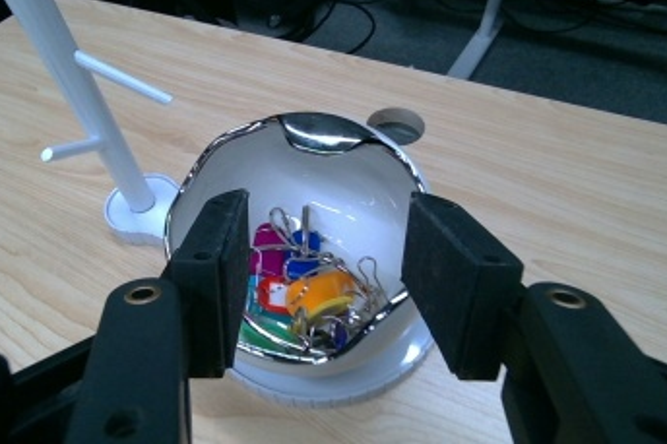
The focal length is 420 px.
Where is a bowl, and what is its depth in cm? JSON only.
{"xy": [336, 338], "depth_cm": 18.7}
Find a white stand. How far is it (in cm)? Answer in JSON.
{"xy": [138, 202], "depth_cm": 30.9}
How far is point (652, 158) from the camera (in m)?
0.318
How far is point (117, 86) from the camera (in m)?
0.444
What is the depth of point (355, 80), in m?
0.409
